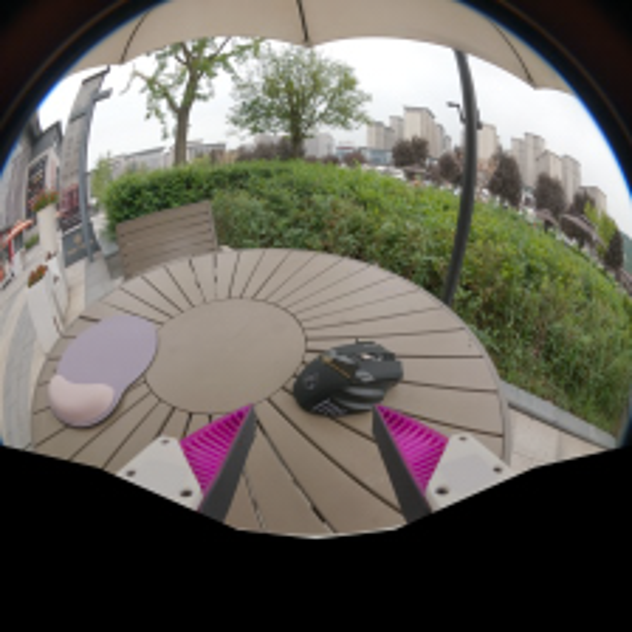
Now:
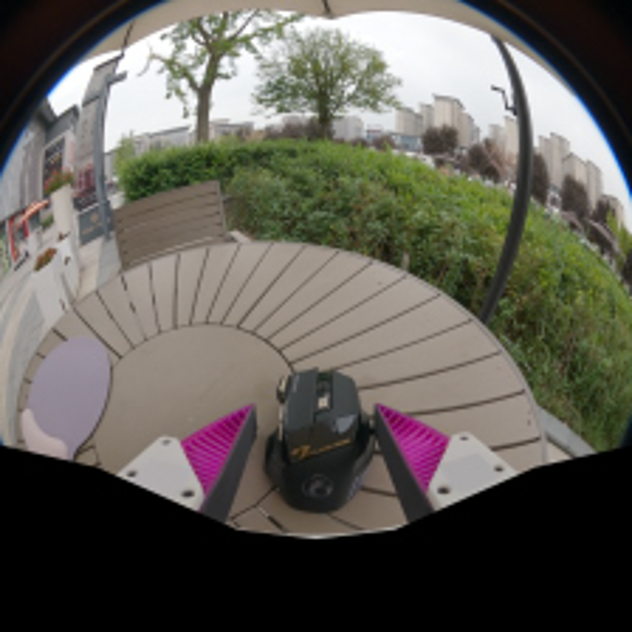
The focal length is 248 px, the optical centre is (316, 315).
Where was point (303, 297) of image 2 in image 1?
[296, 281]
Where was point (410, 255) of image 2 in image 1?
[379, 262]
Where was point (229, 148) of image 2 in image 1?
[207, 170]
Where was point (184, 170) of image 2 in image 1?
[165, 193]
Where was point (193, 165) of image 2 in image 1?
[173, 187]
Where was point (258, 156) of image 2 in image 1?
[233, 178]
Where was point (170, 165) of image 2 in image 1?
[153, 187]
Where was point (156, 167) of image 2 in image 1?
[139, 189]
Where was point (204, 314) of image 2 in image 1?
[226, 293]
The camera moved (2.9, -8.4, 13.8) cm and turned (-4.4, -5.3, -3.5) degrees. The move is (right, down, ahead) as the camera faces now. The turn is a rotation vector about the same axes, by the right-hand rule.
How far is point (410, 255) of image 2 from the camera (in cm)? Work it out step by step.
In image 1: (379, 262)
Lens distortion: too large to triangulate
Estimated depth ≈ 153.3 cm
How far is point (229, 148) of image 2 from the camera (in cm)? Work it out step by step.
In image 1: (207, 170)
Lens distortion: too large to triangulate
Estimated depth ≈ 282.5 cm
